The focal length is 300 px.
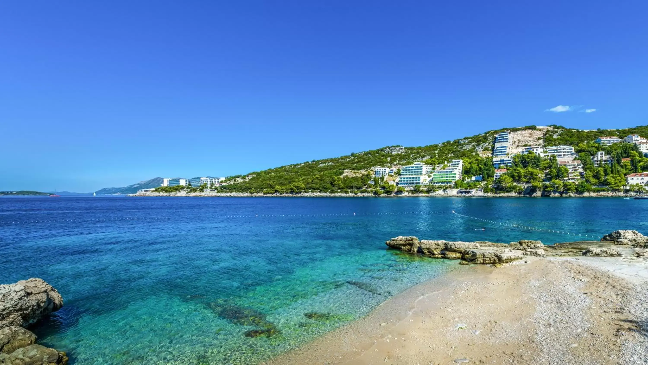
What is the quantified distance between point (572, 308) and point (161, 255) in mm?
27741

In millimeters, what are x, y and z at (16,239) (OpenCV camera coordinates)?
(-34027, 6246, 32875)

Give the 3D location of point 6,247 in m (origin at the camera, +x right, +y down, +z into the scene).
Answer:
(-29.93, 6.12, 28.05)

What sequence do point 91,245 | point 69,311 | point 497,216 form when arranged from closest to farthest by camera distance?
point 69,311 → point 91,245 → point 497,216

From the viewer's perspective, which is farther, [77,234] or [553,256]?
[77,234]

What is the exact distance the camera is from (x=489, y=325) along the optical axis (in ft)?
36.8

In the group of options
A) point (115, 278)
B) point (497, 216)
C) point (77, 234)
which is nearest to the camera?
point (115, 278)

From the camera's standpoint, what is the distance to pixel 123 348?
1076cm

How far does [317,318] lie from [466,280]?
9.72 metres

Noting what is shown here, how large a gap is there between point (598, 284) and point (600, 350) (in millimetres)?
8260

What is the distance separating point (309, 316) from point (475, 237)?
27097mm

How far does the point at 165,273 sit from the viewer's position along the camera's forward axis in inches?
795

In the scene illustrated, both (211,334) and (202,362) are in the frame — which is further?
(211,334)

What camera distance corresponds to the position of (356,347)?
10203mm

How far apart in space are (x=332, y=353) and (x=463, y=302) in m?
7.26

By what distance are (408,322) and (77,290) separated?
58.5 ft

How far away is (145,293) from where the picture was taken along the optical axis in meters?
16.4

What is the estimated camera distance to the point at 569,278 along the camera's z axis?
16.6 m

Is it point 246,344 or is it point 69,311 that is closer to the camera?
point 246,344

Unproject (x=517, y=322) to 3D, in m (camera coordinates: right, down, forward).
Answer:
(7.41, 5.36, 11.39)

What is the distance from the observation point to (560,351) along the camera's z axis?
9.15m

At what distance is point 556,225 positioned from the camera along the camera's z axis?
4178cm

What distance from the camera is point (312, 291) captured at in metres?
16.6
